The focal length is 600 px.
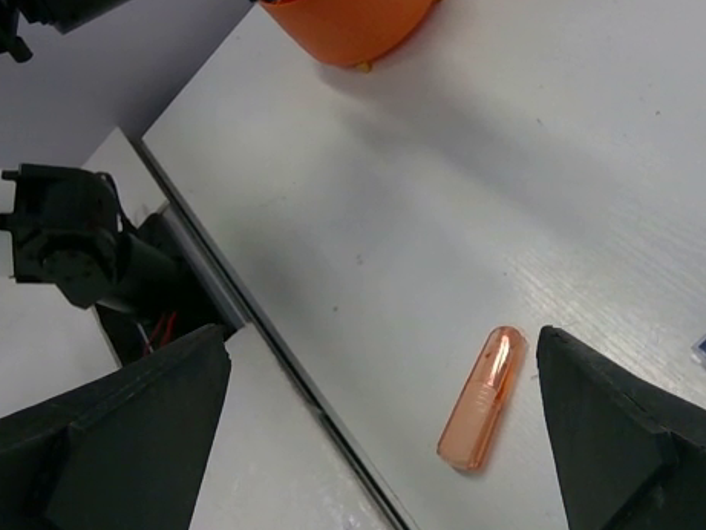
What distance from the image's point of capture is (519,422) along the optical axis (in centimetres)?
32.6

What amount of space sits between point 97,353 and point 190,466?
19.81 inches

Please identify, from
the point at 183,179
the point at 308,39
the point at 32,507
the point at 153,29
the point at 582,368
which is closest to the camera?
the point at 32,507

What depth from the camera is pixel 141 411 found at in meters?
0.105

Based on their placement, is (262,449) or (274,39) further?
(274,39)

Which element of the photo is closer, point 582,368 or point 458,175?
point 582,368

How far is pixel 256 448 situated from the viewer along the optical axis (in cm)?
42.4

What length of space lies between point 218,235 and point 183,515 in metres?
0.448

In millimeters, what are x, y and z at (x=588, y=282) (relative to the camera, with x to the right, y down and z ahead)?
(136, 10, 336)

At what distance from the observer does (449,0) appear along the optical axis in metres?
0.508

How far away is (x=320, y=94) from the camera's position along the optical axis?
0.556 metres

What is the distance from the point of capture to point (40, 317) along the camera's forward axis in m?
0.672

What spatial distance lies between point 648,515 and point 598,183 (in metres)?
0.311

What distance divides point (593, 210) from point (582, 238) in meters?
0.019

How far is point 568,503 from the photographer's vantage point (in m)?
0.118

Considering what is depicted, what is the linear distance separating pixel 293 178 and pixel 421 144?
5.00 inches

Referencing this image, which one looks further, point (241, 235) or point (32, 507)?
point (241, 235)

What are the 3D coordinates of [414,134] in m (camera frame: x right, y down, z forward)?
(0.048, -0.102, 0.466)

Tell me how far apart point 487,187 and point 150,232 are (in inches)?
13.93

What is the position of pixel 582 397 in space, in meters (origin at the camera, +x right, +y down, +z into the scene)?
(0.043, 0.025, 0.109)

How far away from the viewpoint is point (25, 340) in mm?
672

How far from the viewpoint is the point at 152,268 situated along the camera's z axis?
50.9cm

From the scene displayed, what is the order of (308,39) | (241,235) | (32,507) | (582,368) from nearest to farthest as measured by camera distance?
1. (32,507)
2. (582,368)
3. (308,39)
4. (241,235)
